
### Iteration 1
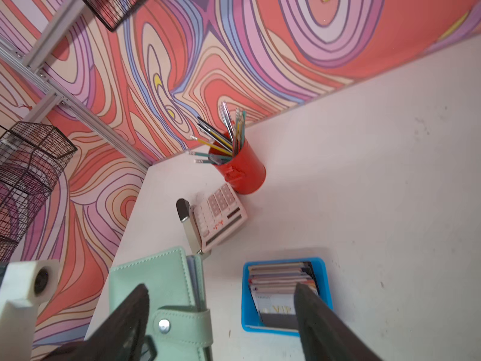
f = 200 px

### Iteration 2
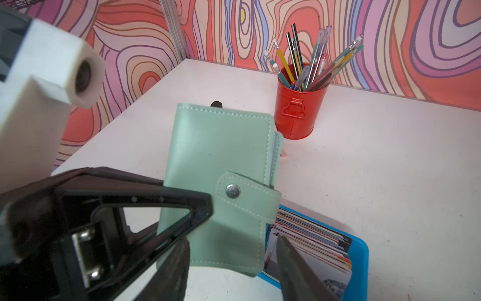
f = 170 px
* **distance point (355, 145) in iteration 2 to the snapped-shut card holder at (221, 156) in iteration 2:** 356 mm
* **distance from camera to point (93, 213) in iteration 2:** 84 mm
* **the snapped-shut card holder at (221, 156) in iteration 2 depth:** 113 mm
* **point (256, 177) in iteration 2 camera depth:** 118 mm
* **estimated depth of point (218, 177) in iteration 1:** 570 mm
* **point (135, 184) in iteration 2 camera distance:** 106 mm
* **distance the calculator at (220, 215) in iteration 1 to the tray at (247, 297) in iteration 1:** 173 mm
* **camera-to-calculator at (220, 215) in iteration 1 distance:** 460 mm
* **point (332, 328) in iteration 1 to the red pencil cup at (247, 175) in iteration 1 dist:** 377 mm
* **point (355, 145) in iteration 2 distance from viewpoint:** 349 mm
